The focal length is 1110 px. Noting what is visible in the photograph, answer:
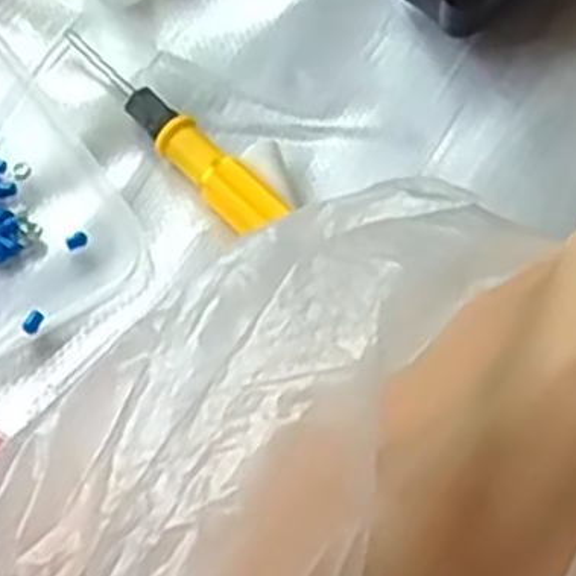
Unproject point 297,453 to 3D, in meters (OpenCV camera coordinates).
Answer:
(0.001, 0.028, 0.191)

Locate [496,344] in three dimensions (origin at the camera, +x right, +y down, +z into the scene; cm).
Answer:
(4.2, 1.1, 23.0)

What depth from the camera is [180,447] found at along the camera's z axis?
193 millimetres

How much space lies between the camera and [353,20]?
448mm

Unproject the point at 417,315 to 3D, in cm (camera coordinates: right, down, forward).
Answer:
(2.4, 0.5, 21.1)

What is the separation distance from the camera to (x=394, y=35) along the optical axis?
1.458 ft

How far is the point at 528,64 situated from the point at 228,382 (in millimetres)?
279

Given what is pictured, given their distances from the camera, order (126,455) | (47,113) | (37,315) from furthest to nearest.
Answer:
(47,113) → (37,315) → (126,455)

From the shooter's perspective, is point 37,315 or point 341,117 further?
point 341,117

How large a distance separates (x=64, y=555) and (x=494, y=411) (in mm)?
87

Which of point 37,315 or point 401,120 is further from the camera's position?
point 401,120

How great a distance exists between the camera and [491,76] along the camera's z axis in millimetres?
431

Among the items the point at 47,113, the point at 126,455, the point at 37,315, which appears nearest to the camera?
the point at 126,455

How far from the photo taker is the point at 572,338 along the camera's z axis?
22.8 cm

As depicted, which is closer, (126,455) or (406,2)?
(126,455)

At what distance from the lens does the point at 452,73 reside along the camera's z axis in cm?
43.3

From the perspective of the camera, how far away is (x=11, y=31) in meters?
0.438

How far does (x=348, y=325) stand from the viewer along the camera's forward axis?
0.667ft

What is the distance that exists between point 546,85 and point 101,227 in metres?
0.179

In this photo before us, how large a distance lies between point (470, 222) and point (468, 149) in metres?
0.184

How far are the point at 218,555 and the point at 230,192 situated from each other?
222mm

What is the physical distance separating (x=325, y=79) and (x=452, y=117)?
5.0 centimetres

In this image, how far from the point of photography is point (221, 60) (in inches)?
17.03
